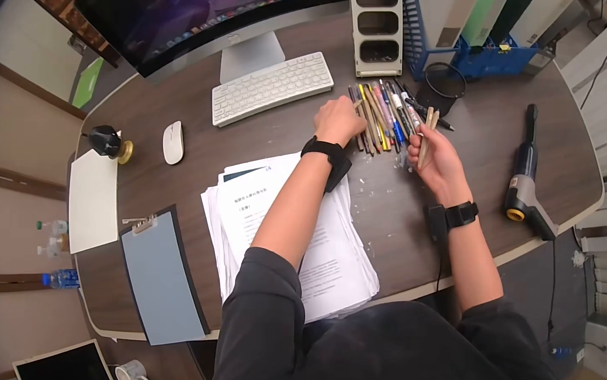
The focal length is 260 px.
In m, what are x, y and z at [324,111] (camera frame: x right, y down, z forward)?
(0.036, -0.144, 0.463)

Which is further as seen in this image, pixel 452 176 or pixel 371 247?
pixel 371 247

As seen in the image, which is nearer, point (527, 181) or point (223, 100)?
point (527, 181)

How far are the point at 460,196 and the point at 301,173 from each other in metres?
0.259

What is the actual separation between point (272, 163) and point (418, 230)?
317mm

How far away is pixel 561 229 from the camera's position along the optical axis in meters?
0.370

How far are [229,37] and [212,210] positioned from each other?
0.401 meters

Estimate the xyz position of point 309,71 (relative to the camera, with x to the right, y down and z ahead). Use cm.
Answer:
(0.7, -27.2, 55.4)

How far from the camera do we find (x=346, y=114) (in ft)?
1.430

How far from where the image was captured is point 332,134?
40.8 centimetres

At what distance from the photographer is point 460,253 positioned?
35.8 cm

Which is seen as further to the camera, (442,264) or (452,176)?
(442,264)

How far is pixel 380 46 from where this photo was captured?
0.549 m

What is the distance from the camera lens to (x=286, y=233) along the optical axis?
0.341m

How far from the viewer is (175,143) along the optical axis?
0.577m

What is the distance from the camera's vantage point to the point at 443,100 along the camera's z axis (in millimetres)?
495

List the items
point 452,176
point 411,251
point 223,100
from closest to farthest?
point 452,176
point 411,251
point 223,100

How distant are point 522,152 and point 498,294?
1.090ft

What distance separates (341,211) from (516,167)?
1.348ft

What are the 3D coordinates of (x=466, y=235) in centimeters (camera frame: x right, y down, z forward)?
(25.9, 6.9, 35.4)

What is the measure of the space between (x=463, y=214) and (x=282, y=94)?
43.6cm

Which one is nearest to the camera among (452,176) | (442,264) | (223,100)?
(452,176)

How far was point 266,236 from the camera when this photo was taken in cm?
34.0
